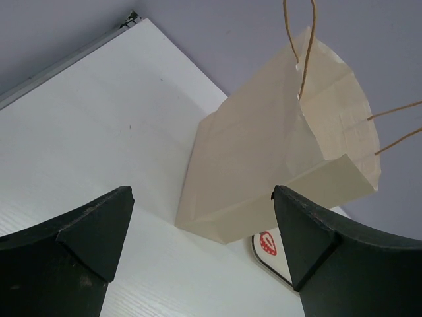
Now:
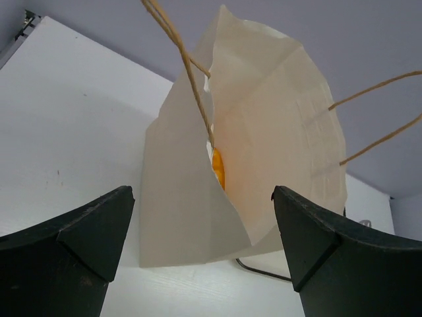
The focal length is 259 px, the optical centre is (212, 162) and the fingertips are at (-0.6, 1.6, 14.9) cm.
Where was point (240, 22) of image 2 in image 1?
[316, 42]
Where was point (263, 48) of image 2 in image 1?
[325, 67]
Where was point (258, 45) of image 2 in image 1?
[322, 64]
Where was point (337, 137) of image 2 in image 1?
[372, 138]
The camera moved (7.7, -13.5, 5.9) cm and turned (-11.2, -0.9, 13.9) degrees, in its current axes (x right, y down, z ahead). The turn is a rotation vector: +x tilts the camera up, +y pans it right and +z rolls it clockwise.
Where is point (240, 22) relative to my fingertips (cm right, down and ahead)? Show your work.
In image 1: (316, 42)
Lens distortion: small
Corrected for the turn = (316, 42) rotated by (11.2, 0.9, -13.9) degrees = (292, -54)
Shift in y = -54 - 22 = -76 px
Pixels from centre = -54 - 162 = -216 px
Depth = (focal length · move down - pixels from centre · move ahead) / shift = (259 · (-13.5) - (-216) · 5.9) / (-76) = (-3496.5 - (-1274.4)) / (-76) = -2222.1 / (-76) = 29.2 cm
Right of the camera ≈ 3.1 cm
Down from the camera ≈ -15.9 cm
Offset = (right, down, depth) - fingertips = (3.1, -15.9, 29.2) - (-0.6, 1.6, 14.9) = (3.7, -17.5, 14.3) cm
Would the fingertips close on that exact spot? no
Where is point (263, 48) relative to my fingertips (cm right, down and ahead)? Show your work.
In image 1: (325, 67)
Lens distortion: small
Corrected for the turn = (325, 67) rotated by (11.2, 0.9, -13.9) degrees = (307, -25)
Shift in y = -25 - 48 = -73 px
Pixels from centre = -25 - 162 = -187 px
Depth = (focal length · move down - pixels from centre · move ahead) / shift = (259 · (-13.5) - (-187) · 5.9) / (-73) = (-3496.5 - (-1103.3)) / (-73) = -2393.2 / (-73) = 32.8 cm
Right of the camera = (x - centre x) · depth / focal length = (263 - 212) · 32.8 / 259 = 6.5 cm
Down from the camera = (y - centre y) · depth / focal length = (48 - 162) · 32.8 / 259 = -14.4 cm
Offset = (right, down, depth) - fingertips = (6.5, -14.4, 32.8) - (-0.6, 1.6, 14.9) = (7.1, -16.0, 17.9) cm
Would the fingertips close on that exact spot? no
